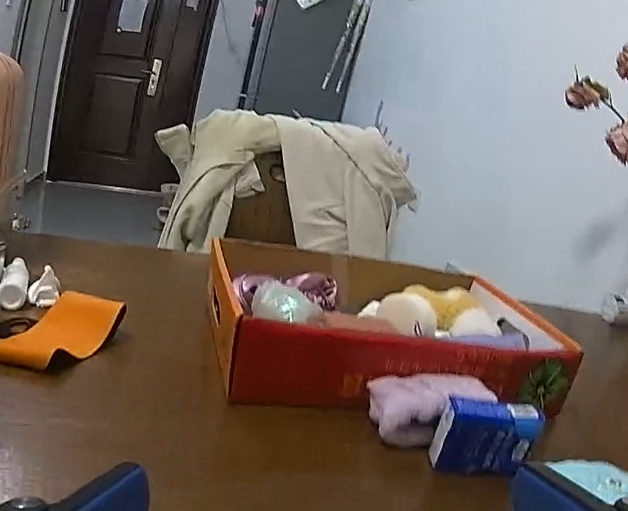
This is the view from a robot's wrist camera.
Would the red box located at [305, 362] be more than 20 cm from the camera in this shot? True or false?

True.

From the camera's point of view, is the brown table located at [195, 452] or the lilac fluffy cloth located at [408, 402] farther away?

The lilac fluffy cloth.

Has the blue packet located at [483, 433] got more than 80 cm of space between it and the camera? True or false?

False.

